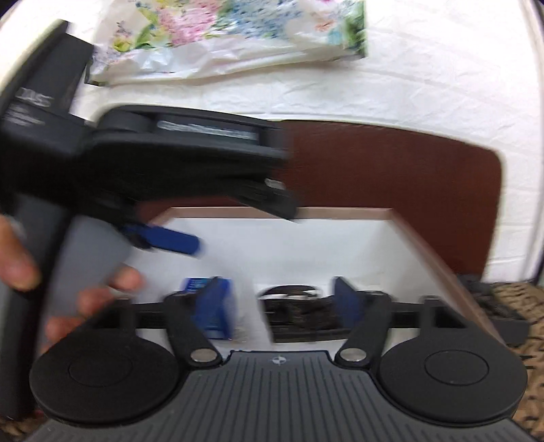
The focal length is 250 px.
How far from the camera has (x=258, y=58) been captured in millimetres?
300

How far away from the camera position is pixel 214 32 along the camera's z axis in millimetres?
273

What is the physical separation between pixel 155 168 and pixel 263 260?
10.88 inches

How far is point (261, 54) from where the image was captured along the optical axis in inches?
11.64

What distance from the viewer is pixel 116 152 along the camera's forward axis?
0.08m

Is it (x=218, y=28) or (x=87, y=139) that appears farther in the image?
(x=218, y=28)

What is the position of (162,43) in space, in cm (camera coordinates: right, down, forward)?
(-18.2, -27.6, 29.7)

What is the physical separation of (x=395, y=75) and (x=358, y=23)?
0.327ft

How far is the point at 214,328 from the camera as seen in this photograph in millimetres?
258

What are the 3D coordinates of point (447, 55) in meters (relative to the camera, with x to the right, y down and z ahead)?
(0.281, -0.274, 0.286)

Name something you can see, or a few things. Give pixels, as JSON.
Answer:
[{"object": "blue packet", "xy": [192, 284]}]

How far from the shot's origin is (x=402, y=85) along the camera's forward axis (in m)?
0.31

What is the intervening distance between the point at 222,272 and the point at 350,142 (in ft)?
0.85

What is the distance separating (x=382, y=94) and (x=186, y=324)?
0.38 meters

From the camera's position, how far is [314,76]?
32.1cm

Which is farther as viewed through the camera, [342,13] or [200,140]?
[342,13]

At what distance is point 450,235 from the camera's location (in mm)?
324

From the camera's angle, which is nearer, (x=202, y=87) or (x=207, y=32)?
(x=207, y=32)
